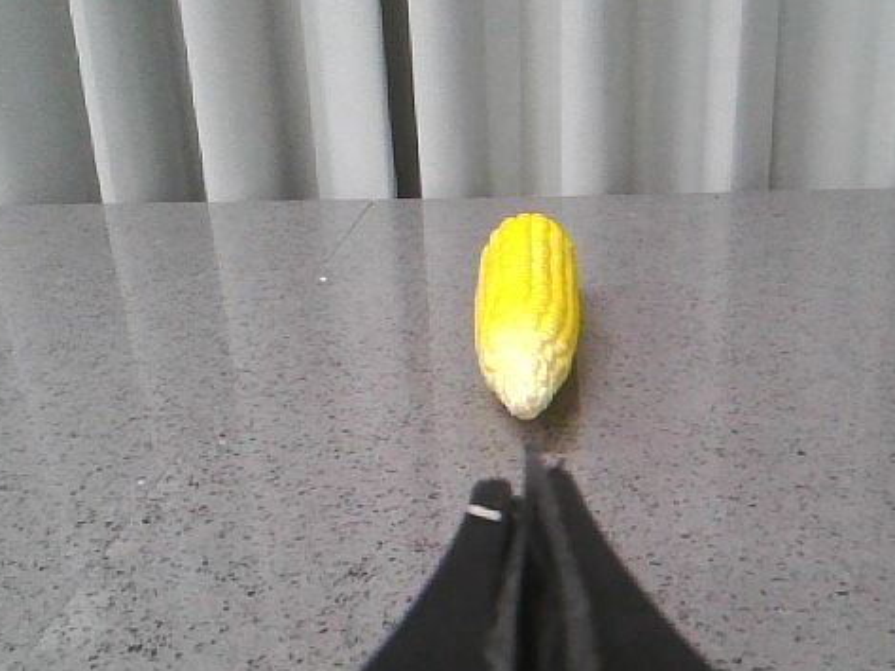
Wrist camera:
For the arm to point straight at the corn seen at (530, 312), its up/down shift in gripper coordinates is 0.07 meters down.
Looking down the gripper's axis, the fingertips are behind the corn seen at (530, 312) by 0.26 meters.
